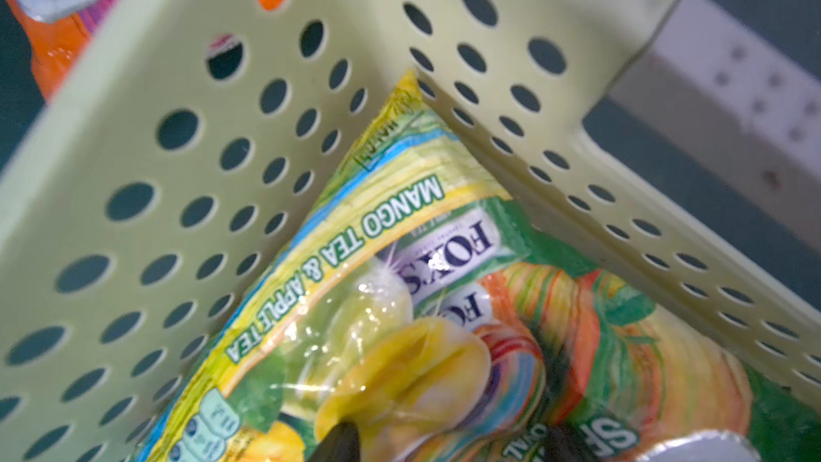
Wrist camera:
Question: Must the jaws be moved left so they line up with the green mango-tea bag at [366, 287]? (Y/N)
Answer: Y

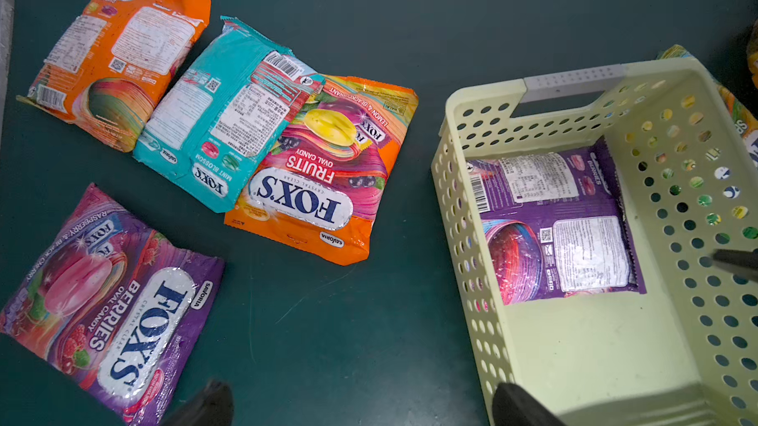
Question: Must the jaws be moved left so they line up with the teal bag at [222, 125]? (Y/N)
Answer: Y

